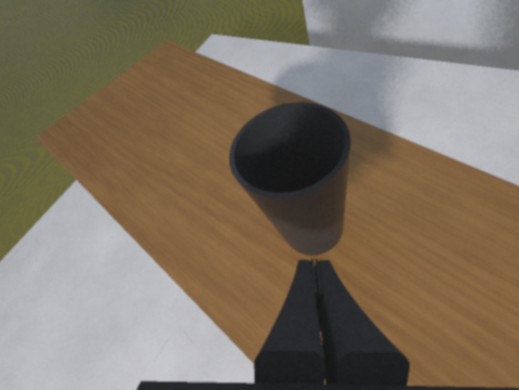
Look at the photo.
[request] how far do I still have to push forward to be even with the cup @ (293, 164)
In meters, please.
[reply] 0.105
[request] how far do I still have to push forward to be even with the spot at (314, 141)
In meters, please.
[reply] 0.090
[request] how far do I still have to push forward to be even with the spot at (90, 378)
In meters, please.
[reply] 0.054
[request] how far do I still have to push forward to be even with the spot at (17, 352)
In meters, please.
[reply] 0.077
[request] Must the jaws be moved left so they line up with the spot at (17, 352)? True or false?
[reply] True.
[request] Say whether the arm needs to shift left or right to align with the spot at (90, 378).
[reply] left
